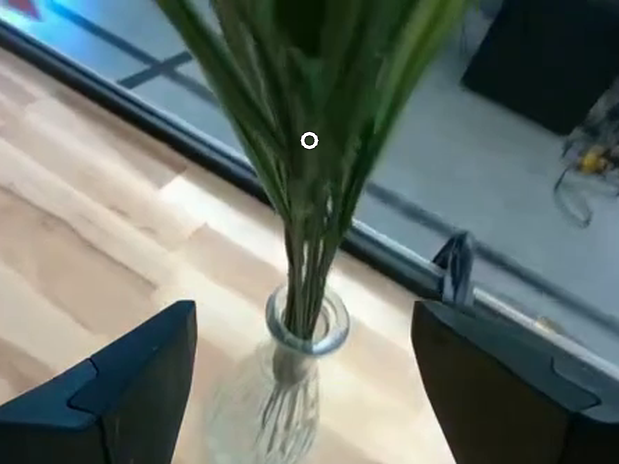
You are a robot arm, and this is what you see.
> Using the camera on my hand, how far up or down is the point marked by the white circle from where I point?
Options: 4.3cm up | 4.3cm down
4.3cm up
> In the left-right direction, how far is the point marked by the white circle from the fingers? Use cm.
0.3cm to the left
